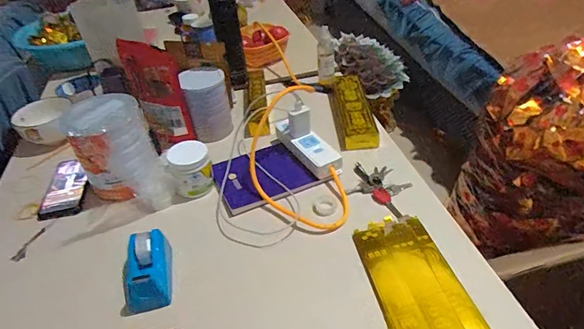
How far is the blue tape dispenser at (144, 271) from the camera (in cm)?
58.1
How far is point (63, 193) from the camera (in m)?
0.778
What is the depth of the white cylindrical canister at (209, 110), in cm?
86.6
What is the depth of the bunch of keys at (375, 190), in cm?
72.2
